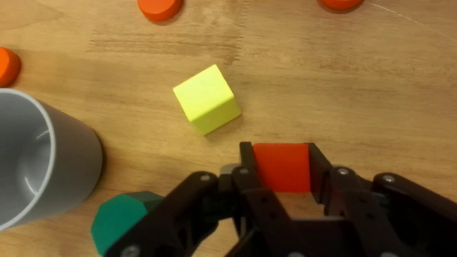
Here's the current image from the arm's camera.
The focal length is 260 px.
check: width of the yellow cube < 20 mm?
no

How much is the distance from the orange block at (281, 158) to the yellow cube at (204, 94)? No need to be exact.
Roughly 65 mm.

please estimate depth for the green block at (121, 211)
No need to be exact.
155 mm from the camera.

